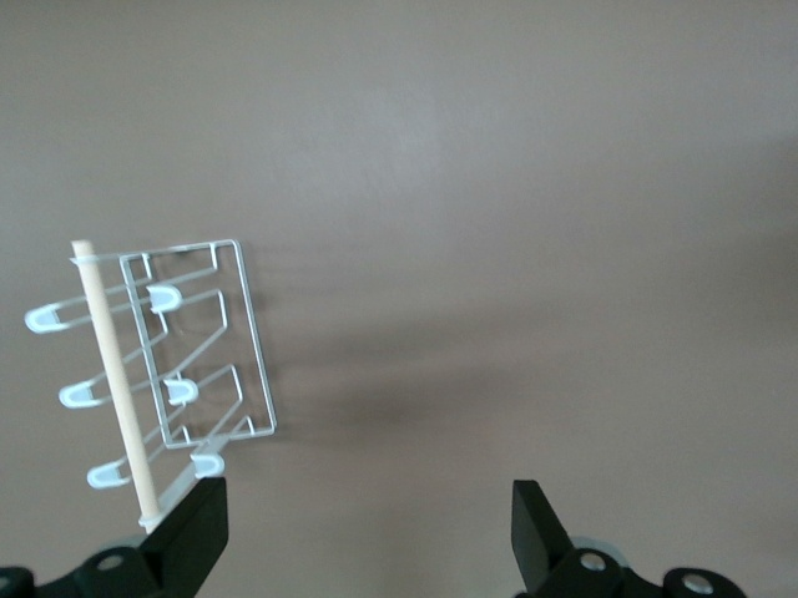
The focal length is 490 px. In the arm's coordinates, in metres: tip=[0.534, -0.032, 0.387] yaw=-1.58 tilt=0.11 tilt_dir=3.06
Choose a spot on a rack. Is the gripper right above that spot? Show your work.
Rack: pixel (201, 354)
Spot straight below the gripper: (396, 292)
Error right in the image ≈ -0.225 m
Error up in the image ≈ -0.068 m
Image right, in the arm's axes = (cos(yaw), sin(yaw)) = (cos(-1.58), sin(-1.58)) = (-0.009, -1.000)
Image up, in the arm's axes = (-sin(yaw), cos(yaw)) = (1.000, -0.009)
Move = error right × image right + error up × image up = -0.225 × (-0.009, -1.000) + (-0.068) × (1.000, -0.009) = (-0.066, 0.226) m
New position = tip + move = (0.534, -0.032) + (-0.066, 0.226) = (0.468, 0.194) m
Distance to move = √((-0.066)² + 0.226²) = 0.235 m
Lined up (within 0.02 m)? 0.235 ≥ 0.02, so no
